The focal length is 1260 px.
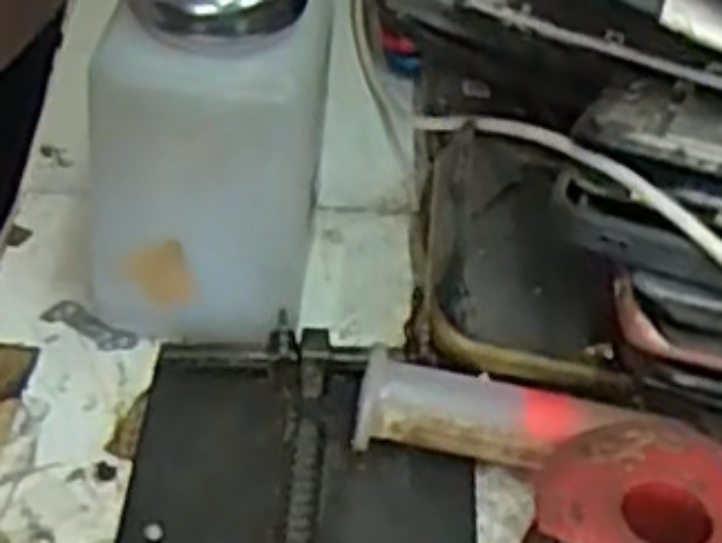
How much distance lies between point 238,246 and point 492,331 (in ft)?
0.216

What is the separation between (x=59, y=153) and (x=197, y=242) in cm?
11.3

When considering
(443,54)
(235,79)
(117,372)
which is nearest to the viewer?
(235,79)

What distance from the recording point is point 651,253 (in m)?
0.295

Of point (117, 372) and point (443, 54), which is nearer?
point (117, 372)

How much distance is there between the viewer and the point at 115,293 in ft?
1.032

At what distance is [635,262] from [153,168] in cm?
11.4

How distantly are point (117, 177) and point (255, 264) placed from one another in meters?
0.039

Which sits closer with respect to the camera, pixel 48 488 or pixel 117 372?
pixel 48 488

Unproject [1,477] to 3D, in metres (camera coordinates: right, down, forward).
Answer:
(-0.084, 0.048, 0.288)

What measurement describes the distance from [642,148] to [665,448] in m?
0.069

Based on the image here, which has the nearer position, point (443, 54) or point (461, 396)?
point (461, 396)

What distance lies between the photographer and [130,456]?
0.297 metres

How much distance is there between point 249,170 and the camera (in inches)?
11.22

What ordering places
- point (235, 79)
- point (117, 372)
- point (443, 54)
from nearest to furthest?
point (235, 79), point (117, 372), point (443, 54)

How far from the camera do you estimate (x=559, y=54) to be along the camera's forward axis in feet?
1.220

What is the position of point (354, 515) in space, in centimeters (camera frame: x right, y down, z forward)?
(-0.2, 5.6, 28.6)

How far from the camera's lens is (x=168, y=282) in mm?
309

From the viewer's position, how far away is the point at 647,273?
296 mm

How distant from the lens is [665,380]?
299 millimetres

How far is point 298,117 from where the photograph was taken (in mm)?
281

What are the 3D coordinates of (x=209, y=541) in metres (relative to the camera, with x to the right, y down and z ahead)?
(-0.034, 0.060, 0.278)

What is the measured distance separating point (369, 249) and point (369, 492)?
93 millimetres
